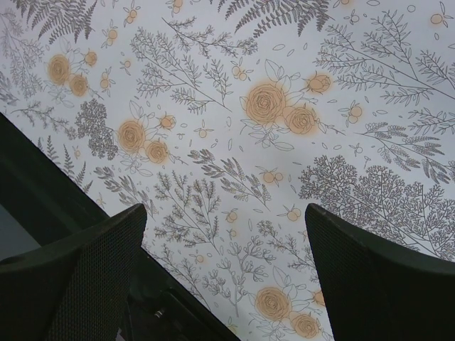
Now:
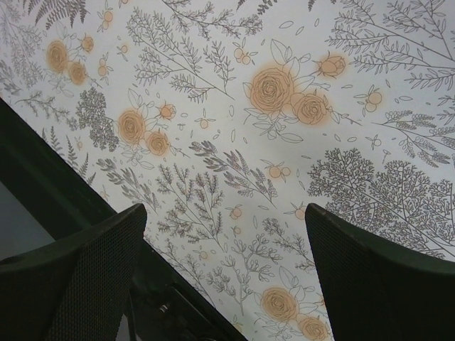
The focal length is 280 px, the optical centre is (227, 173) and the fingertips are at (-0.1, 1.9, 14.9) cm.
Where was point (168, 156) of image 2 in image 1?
[166, 164]
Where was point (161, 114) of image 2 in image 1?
[161, 124]
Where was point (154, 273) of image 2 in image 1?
[149, 279]
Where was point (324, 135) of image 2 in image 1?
[313, 143]
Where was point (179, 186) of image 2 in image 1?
[177, 192]
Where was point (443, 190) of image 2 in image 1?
[416, 190]
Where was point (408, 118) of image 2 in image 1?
[384, 129]
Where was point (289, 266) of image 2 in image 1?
[282, 266]
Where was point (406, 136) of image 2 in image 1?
[383, 144]
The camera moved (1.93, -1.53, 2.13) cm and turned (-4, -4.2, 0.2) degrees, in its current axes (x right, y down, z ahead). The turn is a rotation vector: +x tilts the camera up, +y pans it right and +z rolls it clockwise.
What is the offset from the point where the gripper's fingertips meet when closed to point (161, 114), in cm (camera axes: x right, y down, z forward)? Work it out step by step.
In image 1: (161, 124)
Lens distortion: small
With the camera's turn undone = (161, 124) rotated by (4, 4.2, -0.2) degrees = (181, 105)
Shift in x = 181 - 161 = 20 px
Pixels from centre = 181 - 227 = -46 px
Depth = (focal length * move right - pixels from centre * move ahead) / shift = (280 * 1.93 - (-46) * 2.13) / 20 = (540.4 - (-97.98)) / 20 = 638.38 / 20 = 31.9 cm
Right of the camera = (x - centre x) * depth / focal length = (161 - 227) * 31.9 / 280 = -7.5 cm
Down from the camera = (y - centre y) * depth / focal length = (114 - 173) * 31.9 / 280 = -6.7 cm
From the fingertips = (right, down, depth) - fingertips = (-7.5, -6.7, 31.9) - (-0.1, 1.9, 14.9) = (-7.4, -8.6, 17.0) cm
Would the fingertips close on that exact spot? no
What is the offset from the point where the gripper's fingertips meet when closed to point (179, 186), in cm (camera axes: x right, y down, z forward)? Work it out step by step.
In image 1: (177, 192)
Lens distortion: small
With the camera's turn undone = (177, 192) rotated by (4, 4.2, -0.2) degrees = (198, 172)
Shift in x = 198 - 179 = 19 px
Pixels from centre = 198 - 227 = -29 px
Depth = (focal length * move right - pixels from centre * move ahead) / shift = (280 * 1.93 - (-29) * 2.13) / 19 = (540.4 - (-61.77)) / 19 = 602.17 / 19 = 31.7 cm
Right of the camera = (x - centre x) * depth / focal length = (179 - 227) * 31.7 / 280 = -5.4 cm
Down from the camera = (y - centre y) * depth / focal length = (186 - 173) * 31.7 / 280 = 1.5 cm
From the fingertips = (right, down, depth) - fingertips = (-5.4, 1.5, 31.7) - (-0.1, 1.9, 14.9) = (-5.3, -0.4, 16.8) cm
Would the fingertips close on that exact spot? no
